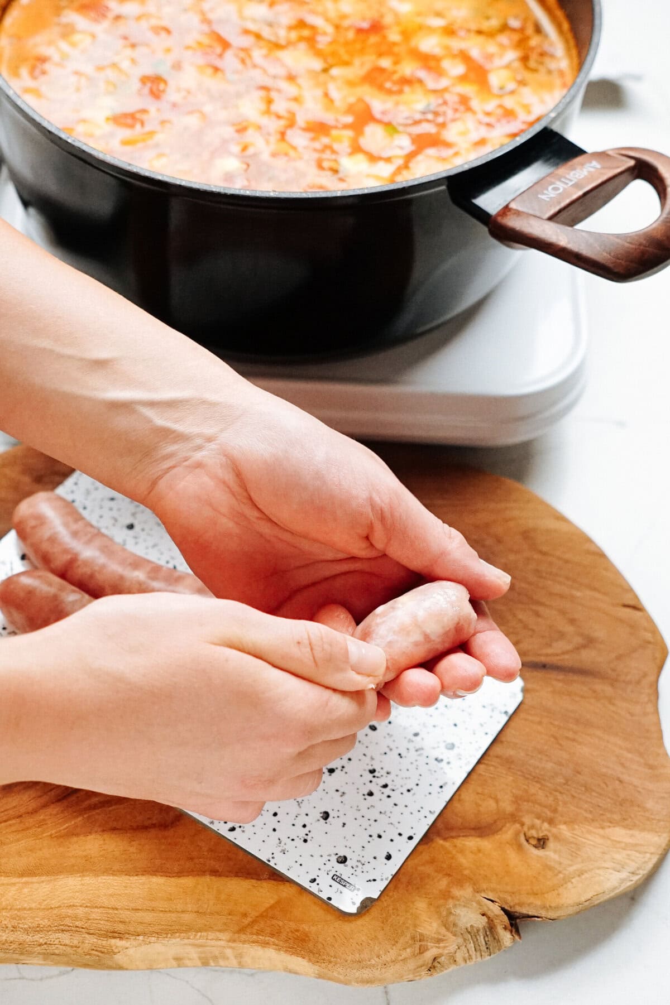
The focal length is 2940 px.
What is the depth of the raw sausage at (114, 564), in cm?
115.3
